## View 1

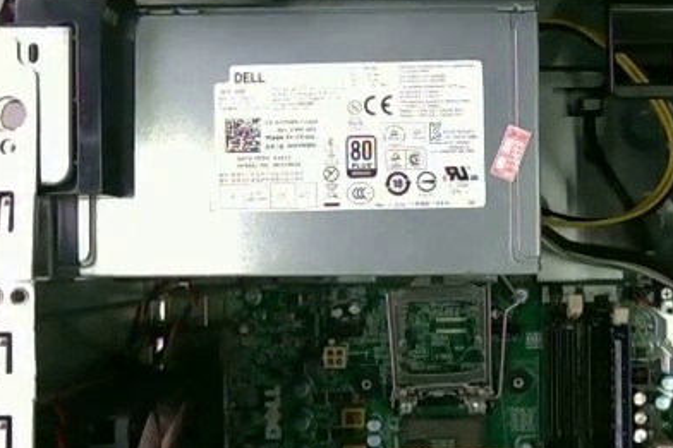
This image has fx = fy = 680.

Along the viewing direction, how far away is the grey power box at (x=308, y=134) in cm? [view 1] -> 19.6
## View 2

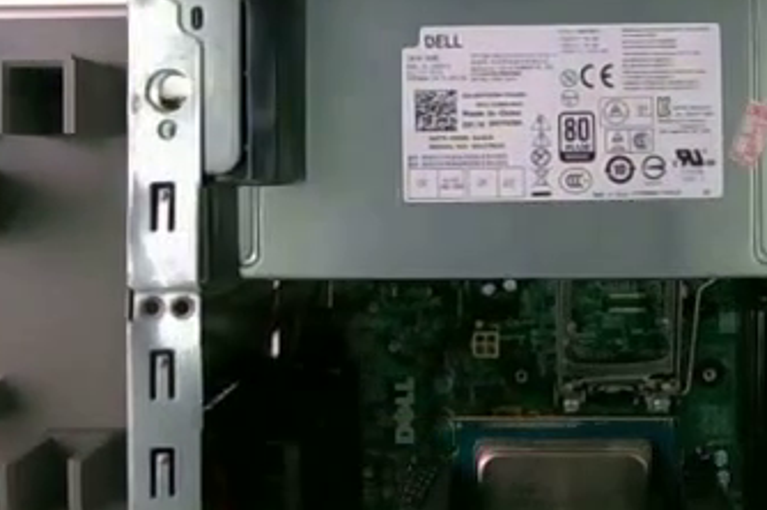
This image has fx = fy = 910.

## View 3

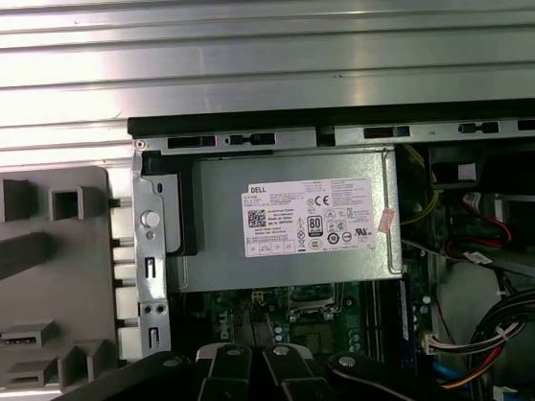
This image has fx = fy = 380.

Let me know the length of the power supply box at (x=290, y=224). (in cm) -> 11.5
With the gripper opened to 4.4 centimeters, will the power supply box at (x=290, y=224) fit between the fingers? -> No
